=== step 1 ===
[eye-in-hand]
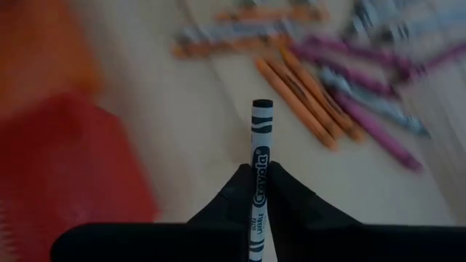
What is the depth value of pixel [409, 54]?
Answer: 171 mm
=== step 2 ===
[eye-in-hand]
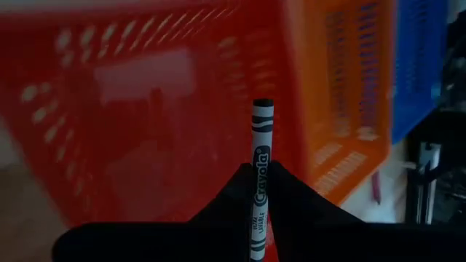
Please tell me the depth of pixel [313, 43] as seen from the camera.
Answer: 207 mm
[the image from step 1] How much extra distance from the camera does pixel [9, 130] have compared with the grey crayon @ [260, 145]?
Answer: 61 mm
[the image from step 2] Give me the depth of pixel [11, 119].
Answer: 102 mm
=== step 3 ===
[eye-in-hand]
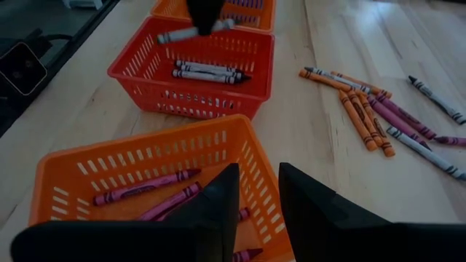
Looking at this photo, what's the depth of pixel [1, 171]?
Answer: 208 mm
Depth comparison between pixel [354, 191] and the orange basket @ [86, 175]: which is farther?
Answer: pixel [354, 191]
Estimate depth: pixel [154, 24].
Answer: 284 mm
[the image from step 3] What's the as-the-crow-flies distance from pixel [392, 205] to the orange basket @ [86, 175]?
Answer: 270 mm
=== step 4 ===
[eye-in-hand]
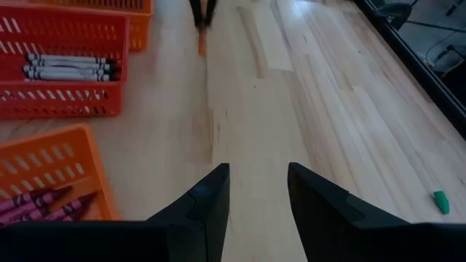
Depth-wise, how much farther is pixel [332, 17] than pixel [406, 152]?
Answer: 204 mm
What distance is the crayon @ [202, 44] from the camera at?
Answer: 355 mm
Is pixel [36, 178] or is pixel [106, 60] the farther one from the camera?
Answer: pixel [106, 60]
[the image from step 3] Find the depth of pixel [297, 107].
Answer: 291 mm
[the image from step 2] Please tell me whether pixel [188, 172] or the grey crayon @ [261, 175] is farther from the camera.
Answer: pixel [188, 172]
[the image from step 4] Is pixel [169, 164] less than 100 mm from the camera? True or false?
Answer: false
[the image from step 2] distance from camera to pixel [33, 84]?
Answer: 103 mm
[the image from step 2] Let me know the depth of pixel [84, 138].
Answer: 118 mm
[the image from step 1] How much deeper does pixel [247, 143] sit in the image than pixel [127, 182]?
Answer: 31 mm
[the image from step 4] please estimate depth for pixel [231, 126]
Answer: 275 mm
